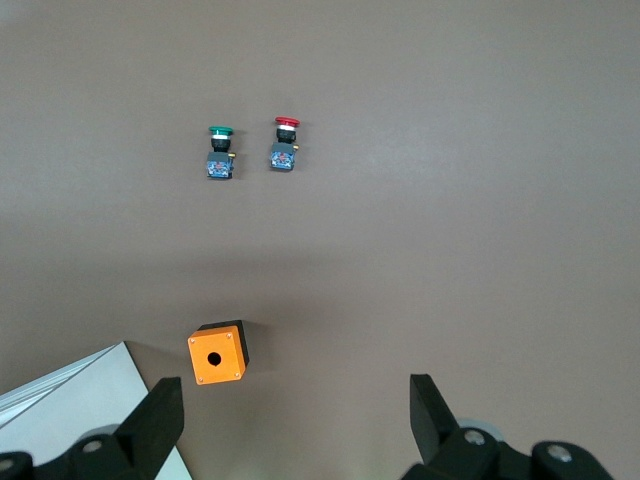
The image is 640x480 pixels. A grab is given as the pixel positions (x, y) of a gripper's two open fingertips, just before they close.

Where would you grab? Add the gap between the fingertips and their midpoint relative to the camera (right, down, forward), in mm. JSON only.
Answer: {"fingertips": [[268, 142], [305, 147]], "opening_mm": 58, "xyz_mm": [-56, -153, 612]}

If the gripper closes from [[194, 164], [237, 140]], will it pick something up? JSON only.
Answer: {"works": false, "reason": "slips"}

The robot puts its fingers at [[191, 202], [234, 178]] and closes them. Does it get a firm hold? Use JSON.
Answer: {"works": false, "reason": "slips"}

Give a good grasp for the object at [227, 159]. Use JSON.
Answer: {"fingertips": [[202, 166], [243, 165]]}

